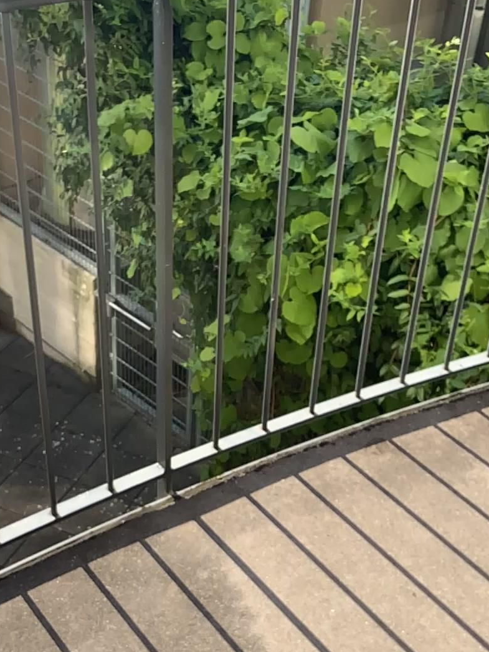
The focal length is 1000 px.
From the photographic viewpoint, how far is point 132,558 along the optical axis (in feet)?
6.23

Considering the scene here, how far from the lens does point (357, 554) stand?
195 cm

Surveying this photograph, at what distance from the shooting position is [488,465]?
7.19 ft

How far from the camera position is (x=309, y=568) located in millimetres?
1908

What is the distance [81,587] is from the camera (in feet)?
5.98
